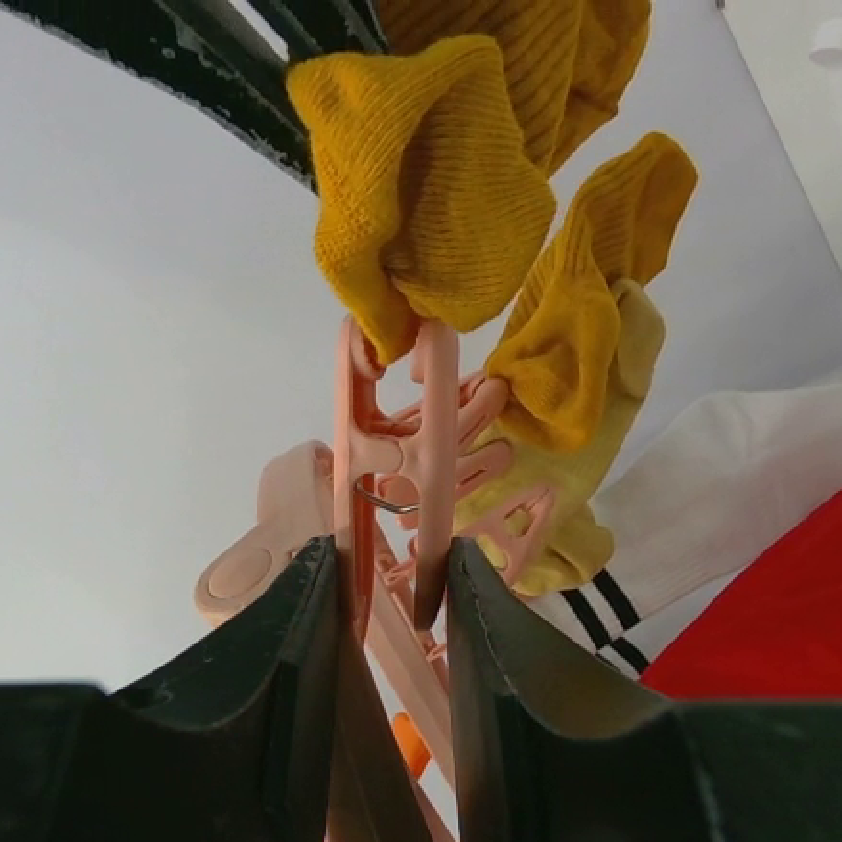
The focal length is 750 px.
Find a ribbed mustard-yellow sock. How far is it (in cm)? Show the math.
Location: (438, 210)
Endpoints: (371, 56), (473, 329)
Span in the image = sqrt((473 - 371)^2 + (329 - 56)^2) = 291 px
Physical span: about 3.6 cm
Distance from the camera = focal length * physical span / span in the image = 750 * 3.6 / 291 = 9.3 cm
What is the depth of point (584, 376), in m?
0.236
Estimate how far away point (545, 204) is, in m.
0.097
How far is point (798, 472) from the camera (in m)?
0.358
